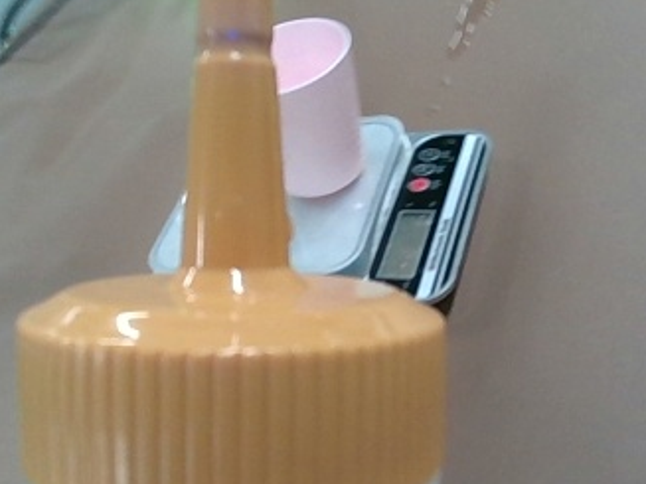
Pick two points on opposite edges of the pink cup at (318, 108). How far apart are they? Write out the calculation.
Physical size: about 10.1 cm
Endpoints: (310, 18), (327, 195)
Apparent size = sqrt((327 - 310)^2 + (195 - 18)^2) = 178 px
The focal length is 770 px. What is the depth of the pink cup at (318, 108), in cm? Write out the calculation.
Depth = focal length * physical size / apparent size = 770 * 10.1 / 178 = 43.7 cm
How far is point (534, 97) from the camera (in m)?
0.529
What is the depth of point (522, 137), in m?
0.506
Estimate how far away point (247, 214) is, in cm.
9.0
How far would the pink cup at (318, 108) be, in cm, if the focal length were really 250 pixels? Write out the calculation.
Depth = focal length * physical size / apparent size = 250 * 10.1 / 178 = 14.2 cm
